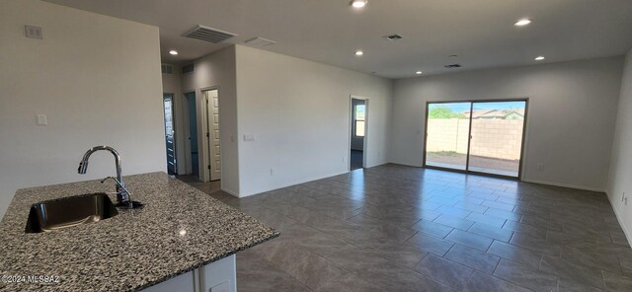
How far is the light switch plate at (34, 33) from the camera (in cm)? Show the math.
Edges: (24, 30), (43, 33)
Physical size ≈ 19.1 cm
Size in the image = √((43 − 24)² + (33 − 30)²) = 19 px
Focal length ≈ 270 px
Distance from the camera = focal length × physical size / size in the image = 270 × 19.1 / 19 = 271.4 cm
